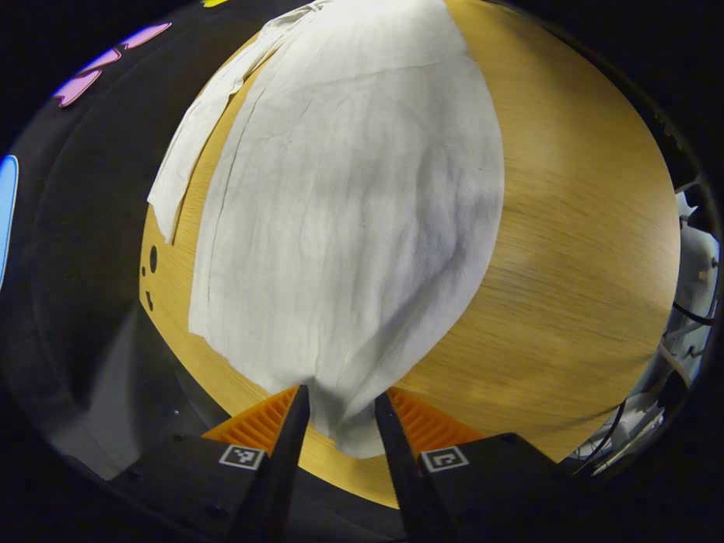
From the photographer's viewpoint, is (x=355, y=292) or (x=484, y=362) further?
(x=355, y=292)

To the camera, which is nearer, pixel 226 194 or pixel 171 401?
pixel 226 194

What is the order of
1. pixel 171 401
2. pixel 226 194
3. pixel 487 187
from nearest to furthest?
pixel 487 187 → pixel 226 194 → pixel 171 401

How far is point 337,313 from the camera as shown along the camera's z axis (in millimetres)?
142

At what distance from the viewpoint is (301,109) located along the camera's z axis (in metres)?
0.163

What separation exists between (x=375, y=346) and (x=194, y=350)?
0.838ft

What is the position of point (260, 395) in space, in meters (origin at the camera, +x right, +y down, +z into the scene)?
(-0.089, 0.126, 0.183)

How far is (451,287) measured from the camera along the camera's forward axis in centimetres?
11.5

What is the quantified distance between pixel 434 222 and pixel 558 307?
0.080 metres

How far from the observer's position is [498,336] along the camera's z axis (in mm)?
107

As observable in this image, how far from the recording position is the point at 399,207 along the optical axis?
12.6cm

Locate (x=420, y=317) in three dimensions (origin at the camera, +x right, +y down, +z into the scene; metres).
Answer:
(0.029, 0.026, 0.120)

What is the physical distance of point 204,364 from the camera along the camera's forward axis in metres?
0.234

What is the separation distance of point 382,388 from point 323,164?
16.2 centimetres

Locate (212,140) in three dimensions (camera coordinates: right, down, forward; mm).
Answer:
(-195, -202, 245)

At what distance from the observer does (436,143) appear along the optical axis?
0.117m

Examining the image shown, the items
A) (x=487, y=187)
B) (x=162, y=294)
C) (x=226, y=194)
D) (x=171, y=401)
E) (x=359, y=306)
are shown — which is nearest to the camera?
(x=487, y=187)

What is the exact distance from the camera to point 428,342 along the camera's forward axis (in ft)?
0.391

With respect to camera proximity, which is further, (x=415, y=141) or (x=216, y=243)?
(x=216, y=243)

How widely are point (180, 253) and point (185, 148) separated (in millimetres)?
215

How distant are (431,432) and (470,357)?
4.8 cm

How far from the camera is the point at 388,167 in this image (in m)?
0.130

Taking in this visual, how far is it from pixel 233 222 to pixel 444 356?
7.86 inches
